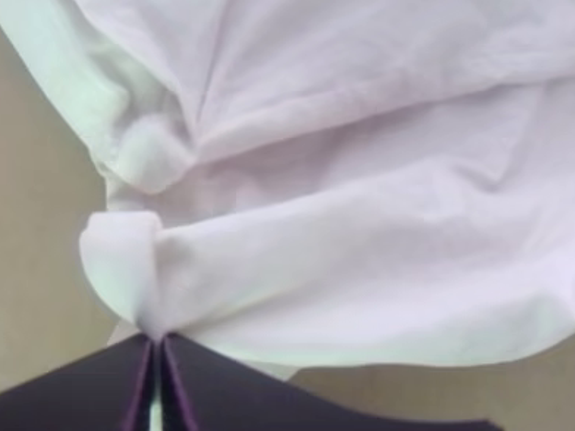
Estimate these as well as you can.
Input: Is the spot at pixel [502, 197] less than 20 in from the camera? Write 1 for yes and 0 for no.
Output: 1
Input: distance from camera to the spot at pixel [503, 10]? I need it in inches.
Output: 12.0
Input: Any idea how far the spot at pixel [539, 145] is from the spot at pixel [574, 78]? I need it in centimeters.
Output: 9.2
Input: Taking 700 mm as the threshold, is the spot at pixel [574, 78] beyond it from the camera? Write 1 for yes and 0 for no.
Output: 0
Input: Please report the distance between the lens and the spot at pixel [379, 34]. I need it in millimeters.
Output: 252
